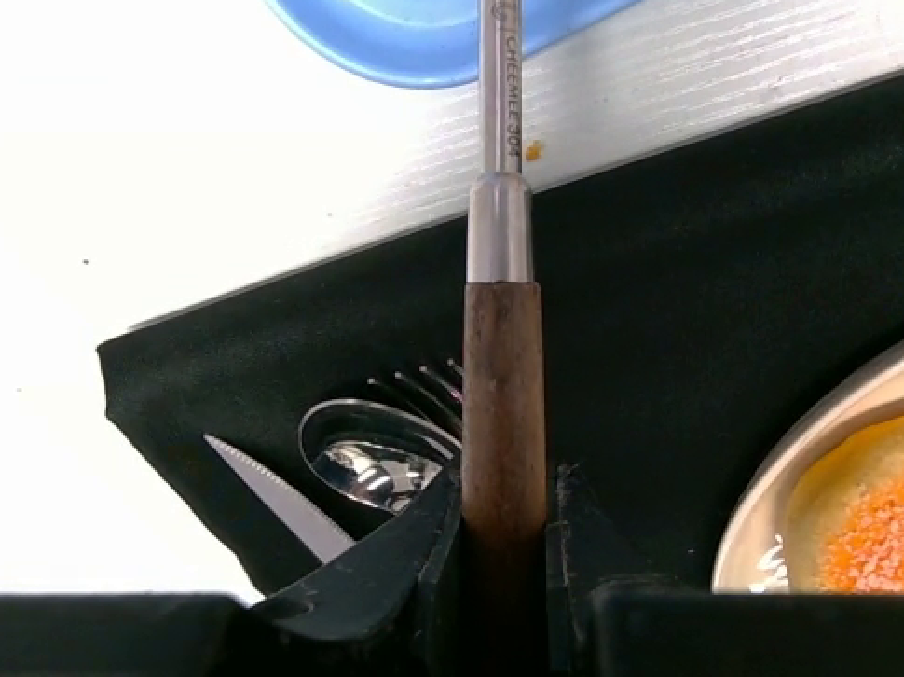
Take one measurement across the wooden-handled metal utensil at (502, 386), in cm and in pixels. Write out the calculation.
Actual span ≈ 1.1 cm
Opposite edges: (465, 386), (543, 386)
Span in pixels = 543 - 465 = 78 px
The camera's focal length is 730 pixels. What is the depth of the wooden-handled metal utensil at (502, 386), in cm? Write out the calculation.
Depth = focal length × actual span / span in pixels = 730 × 1.1 / 78 = 10.3 cm
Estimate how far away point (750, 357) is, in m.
0.179
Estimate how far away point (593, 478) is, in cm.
20.4
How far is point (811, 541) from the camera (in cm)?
17.9
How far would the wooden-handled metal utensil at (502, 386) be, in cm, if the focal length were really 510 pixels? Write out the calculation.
Depth = focal length × actual span / span in pixels = 510 × 1.1 / 78 = 7.2 cm
